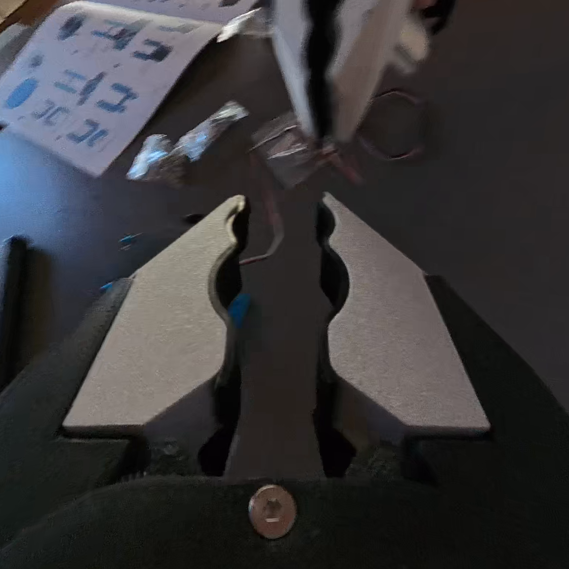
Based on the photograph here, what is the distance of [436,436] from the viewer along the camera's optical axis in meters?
0.066

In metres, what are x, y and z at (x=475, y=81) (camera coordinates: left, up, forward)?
(-0.132, 0.142, 0.259)

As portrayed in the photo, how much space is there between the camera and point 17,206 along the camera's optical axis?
35.6 cm

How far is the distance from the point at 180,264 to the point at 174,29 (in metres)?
0.393

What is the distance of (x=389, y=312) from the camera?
0.086m

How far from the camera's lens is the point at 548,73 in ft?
0.802

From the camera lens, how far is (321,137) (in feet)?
0.530

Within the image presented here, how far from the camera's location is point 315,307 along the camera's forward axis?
0.233 m

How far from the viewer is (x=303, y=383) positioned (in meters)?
0.219

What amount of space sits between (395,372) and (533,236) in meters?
0.182

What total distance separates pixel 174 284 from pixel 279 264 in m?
0.160

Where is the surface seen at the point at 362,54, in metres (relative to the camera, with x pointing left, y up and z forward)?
(-0.030, 0.090, 0.144)

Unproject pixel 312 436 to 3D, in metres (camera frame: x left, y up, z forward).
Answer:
(-0.014, -0.073, 0.208)

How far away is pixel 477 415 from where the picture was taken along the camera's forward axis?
0.224 feet

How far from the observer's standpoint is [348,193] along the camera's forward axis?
0.255 m
